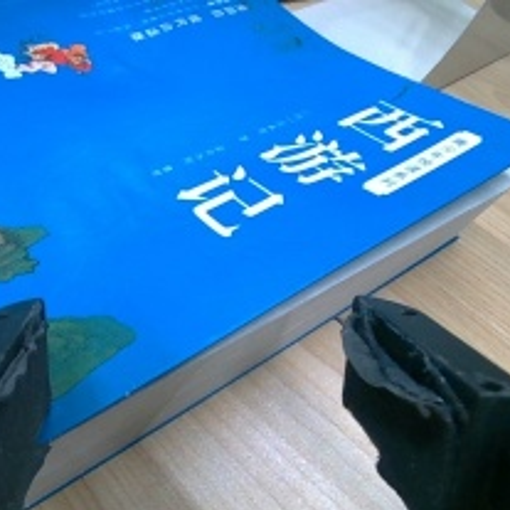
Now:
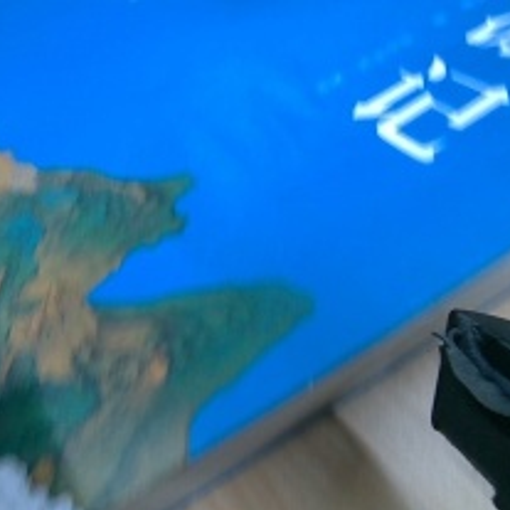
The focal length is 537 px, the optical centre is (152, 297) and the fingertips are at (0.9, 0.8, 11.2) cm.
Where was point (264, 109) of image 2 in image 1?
[110, 182]
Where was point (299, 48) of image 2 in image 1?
[141, 138]
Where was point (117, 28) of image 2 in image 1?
out of view
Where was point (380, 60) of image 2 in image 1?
[200, 159]
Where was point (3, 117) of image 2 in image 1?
out of view
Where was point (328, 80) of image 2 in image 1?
[161, 168]
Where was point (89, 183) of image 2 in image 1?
out of view
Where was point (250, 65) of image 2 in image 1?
[102, 145]
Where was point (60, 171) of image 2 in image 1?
out of view
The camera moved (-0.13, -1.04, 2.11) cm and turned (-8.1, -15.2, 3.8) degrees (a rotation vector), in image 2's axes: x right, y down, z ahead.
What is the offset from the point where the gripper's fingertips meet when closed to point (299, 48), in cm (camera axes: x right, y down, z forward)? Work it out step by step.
In image 1: (141, 138)
Lens distortion: small
Corrected for the turn = (141, 138) rotated by (8.1, 15.2, -3.8) degrees = (275, 41)
Disparity in x = 275 - 299 = -24 px
Pixels from centre = 275 - 152 = 123 px
Depth = (focal length * move right - pixels from centre * move ahead) / disparity = (537 * (-0.13) - 123 * 2.11) / (-24) = (-69.81 - 259.53) / (-24) = -329.34 / (-24) = 13.7 cm
Right of the camera = (x - centre x) * depth / focal length = (299 - 152) * 13.7 / 537 = 3.8 cm
Down from the camera = (y - centre y) * depth / focal length = (48 - 297) * 13.7 / 537 = -6.4 cm
Offset = (right, down, depth) - fingertips = (3.8, -6.4, 13.7) - (0.9, 0.8, 11.2) = (2.9, -7.2, 2.5) cm
Between the fingers? no
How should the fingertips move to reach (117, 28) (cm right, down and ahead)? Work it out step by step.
In image 1: out of view, so can't triangulate
Estimated depth: about 14.4 cm
Right of the camera = (x - centre x) * depth / focal length = (117 - 152) * 14.4 / 537 = -0.9 cm
Down from the camera = (y - centre y) * depth / focal length = (28 - 297) * 14.4 / 537 = -7.2 cm
Offset = (right, down, depth) - fingertips = (-0.9, -7.2, 14.4) - (0.9, 0.8, 11.2) = (-1.8, -8.0, 3.2) cm
Between the fingers? no
